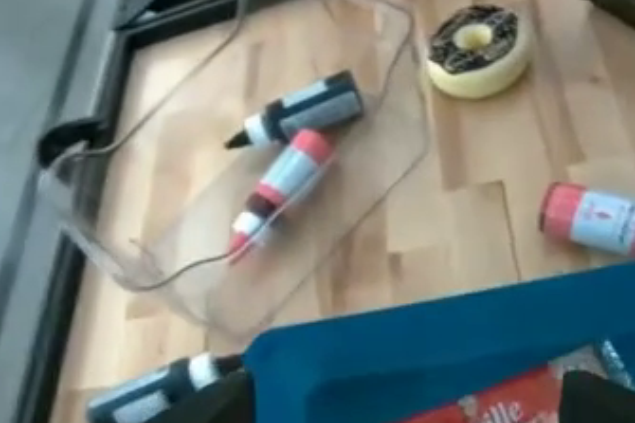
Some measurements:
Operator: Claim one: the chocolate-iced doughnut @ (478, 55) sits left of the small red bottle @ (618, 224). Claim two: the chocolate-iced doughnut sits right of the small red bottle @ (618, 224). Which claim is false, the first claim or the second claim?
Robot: the second claim
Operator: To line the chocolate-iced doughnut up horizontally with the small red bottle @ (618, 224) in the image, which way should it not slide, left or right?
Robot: left
